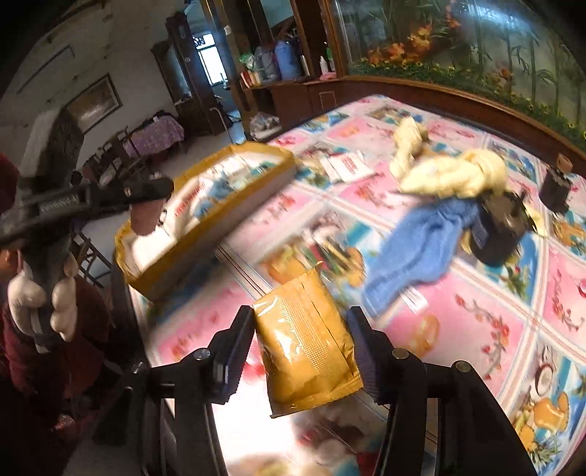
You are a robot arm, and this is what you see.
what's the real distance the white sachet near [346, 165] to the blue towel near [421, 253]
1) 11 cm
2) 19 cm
2)
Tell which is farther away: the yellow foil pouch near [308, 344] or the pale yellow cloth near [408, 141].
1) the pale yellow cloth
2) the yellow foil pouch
1)
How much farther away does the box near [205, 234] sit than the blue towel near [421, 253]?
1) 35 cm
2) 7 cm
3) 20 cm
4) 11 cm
2)
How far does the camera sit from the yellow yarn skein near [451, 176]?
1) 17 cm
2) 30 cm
1)
